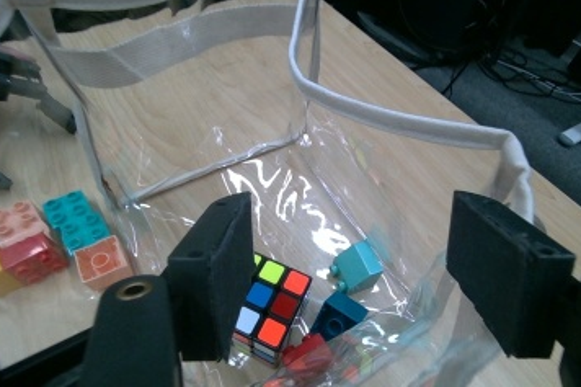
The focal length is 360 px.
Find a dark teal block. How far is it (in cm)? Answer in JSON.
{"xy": [340, 315], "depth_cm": 26.9}
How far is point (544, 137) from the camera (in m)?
1.444
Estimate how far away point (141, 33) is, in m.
0.210
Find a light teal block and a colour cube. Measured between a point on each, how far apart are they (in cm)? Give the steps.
Light teal block: at (361, 265), depth: about 29.3 cm
Colour cube: at (270, 309), depth: about 23.5 cm
Difference across the image: about 6.9 cm
Depth difference = 29.3 - 23.5 = 5.8 cm
Distance = sqrt(difference across the image^2 + depth difference^2) = sqrt(6.9^2 + 5.8^2) = 9.0 cm
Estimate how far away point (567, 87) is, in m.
1.668
